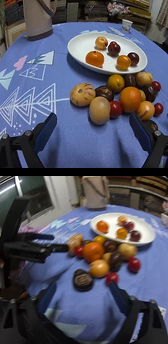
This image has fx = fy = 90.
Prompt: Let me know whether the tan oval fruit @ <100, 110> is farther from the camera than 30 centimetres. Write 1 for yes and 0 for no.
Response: 0

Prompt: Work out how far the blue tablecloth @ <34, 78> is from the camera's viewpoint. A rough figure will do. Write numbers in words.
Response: Twenty-three centimetres.

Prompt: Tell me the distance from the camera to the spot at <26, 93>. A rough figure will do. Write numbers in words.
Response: Nineteen centimetres.

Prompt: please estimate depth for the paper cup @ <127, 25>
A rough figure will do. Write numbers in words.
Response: Forty-eight centimetres.

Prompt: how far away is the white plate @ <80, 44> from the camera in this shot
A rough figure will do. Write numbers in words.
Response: Thirty-two centimetres.

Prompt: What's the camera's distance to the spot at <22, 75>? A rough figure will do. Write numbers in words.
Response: Twenty-three centimetres.

